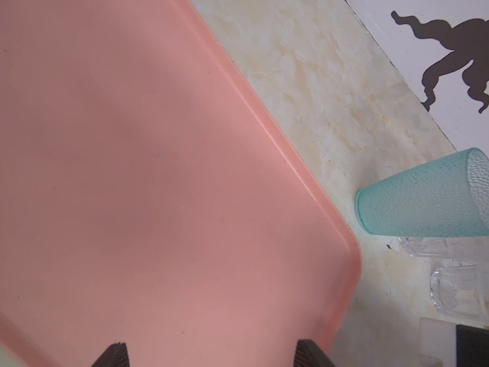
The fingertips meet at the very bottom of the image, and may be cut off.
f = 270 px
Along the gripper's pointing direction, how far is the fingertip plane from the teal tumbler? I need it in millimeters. 165 mm
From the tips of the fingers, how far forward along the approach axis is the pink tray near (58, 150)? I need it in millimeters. 125 mm
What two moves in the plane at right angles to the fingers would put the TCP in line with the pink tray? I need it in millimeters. Left 105 mm / up 36 mm
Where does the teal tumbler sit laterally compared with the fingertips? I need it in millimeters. Right 224 mm
